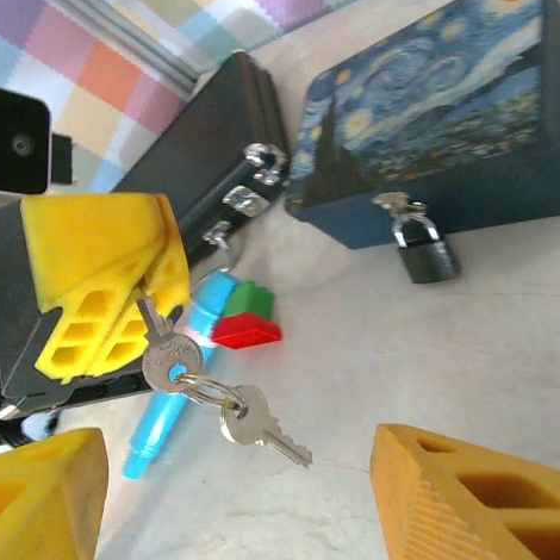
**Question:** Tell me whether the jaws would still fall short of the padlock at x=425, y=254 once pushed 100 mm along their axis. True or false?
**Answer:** True.

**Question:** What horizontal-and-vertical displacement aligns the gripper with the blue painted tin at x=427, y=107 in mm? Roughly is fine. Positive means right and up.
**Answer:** (115, 40)

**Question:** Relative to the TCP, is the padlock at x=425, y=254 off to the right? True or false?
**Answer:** True.

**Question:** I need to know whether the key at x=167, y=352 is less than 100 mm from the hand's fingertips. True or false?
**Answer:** True.

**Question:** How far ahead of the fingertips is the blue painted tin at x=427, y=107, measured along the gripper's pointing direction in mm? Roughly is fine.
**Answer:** 226

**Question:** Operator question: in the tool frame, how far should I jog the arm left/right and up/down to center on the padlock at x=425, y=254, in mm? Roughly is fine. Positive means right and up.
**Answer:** (124, -48)

